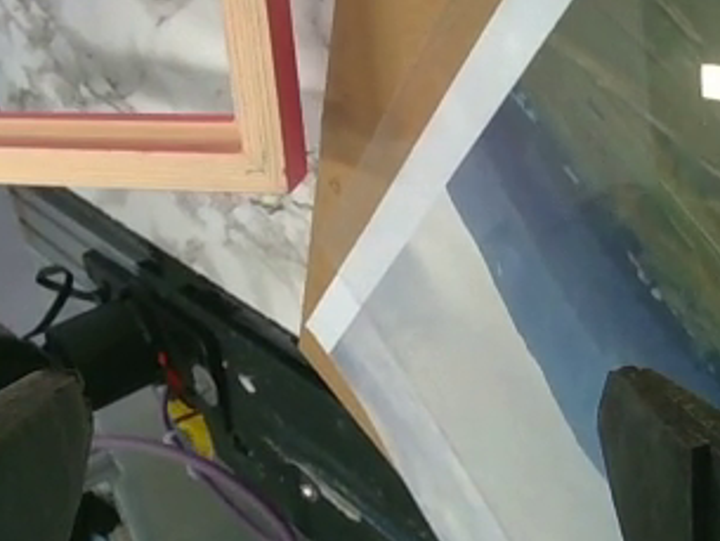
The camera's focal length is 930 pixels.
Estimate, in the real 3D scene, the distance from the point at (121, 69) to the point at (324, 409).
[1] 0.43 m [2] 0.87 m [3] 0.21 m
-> [3] 0.21 m
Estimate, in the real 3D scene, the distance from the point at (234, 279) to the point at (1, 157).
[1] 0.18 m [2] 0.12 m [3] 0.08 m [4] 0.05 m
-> [1] 0.18 m
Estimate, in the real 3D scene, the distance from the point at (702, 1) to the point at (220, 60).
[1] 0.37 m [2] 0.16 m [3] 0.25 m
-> [3] 0.25 m
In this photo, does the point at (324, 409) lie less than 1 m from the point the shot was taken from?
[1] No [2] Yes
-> [2] Yes
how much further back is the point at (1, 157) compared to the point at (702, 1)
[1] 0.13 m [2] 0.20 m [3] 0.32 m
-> [1] 0.13 m
